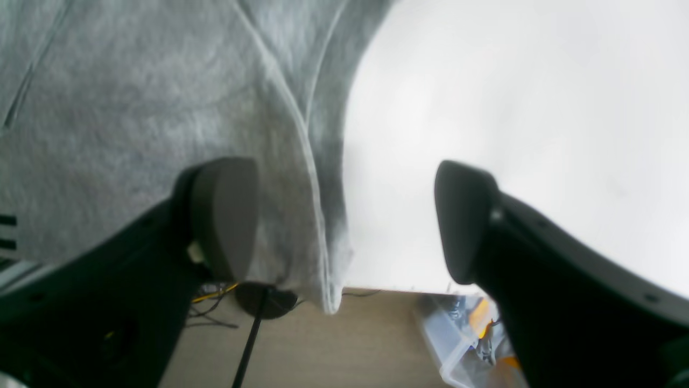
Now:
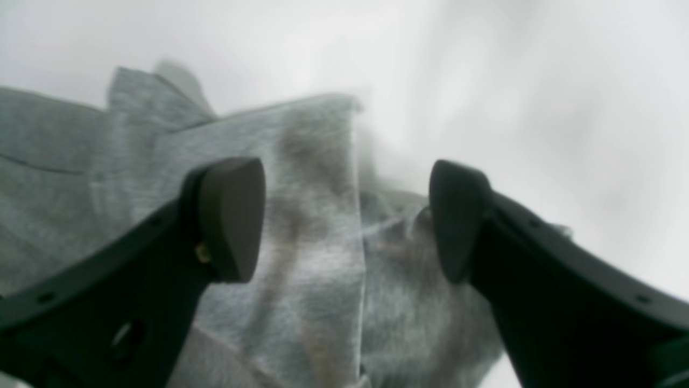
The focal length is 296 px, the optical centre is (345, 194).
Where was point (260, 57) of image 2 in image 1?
out of view
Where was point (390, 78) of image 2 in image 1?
out of view
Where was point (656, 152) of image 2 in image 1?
out of view
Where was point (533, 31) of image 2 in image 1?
out of view
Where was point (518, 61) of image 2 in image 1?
out of view
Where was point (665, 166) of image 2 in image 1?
out of view
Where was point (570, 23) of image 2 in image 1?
out of view
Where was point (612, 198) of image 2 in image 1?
out of view
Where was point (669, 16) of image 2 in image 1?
out of view
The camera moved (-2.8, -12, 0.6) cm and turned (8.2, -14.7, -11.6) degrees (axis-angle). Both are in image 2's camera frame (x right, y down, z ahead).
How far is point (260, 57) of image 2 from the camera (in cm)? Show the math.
Same point in image 1: out of view, so can't triangulate
Depth ≈ 18.0 cm
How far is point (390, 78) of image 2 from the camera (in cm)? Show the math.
Same point in image 1: out of view, so can't triangulate
Depth ≈ 16.7 cm
